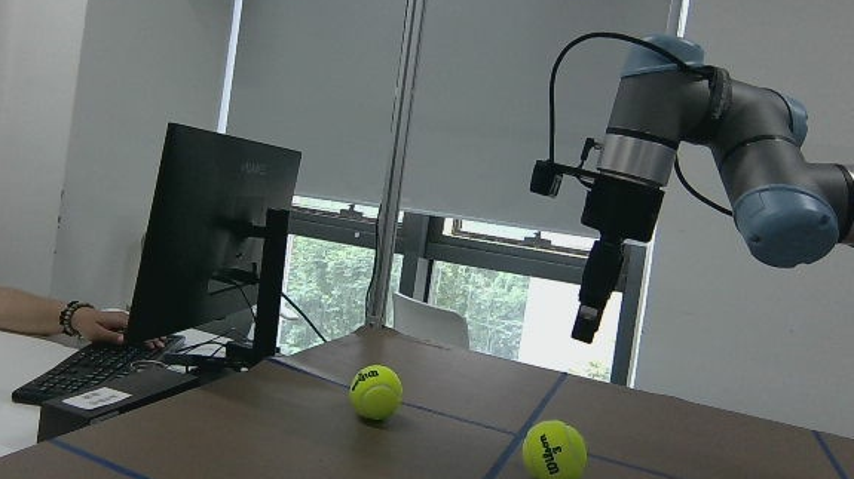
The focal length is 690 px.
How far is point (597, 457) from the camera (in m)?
0.86
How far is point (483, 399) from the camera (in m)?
1.02
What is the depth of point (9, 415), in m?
0.98
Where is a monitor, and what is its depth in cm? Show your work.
Position in the image: (207, 232)
Edges: (203, 324), (229, 136)
Apparent size = sqrt((229 - 203)^2 + (324 - 136)^2) = 190 px
Real size ≈ 31.3 cm
Distance = focal length * real size / apparent size = 690 * 31.3 / 190 = 113.7 cm
